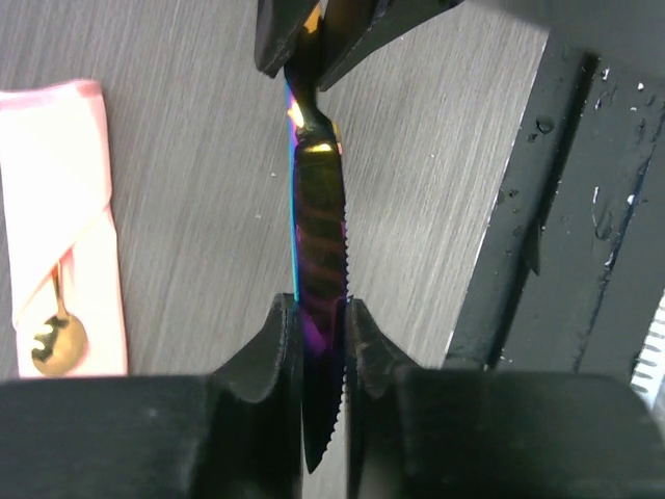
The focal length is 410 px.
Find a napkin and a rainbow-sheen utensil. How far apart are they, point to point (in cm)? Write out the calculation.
Napkin: at (54, 134), depth ≈ 29.5 cm
Rainbow-sheen utensil: at (317, 182), depth ≈ 14.1 cm
Gap across the image ≈ 20.8 cm
Depth gap = 29.5 - 14.1 = 15.4 cm
Straight-line distance = √(gap across the image² + depth gap²) = √(20.8² + 15.4²) = 25.9 cm
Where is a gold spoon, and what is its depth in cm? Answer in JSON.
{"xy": [60, 340], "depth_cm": 30.1}
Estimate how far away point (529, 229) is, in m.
0.32
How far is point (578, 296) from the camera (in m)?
0.32
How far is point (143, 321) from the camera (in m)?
0.33
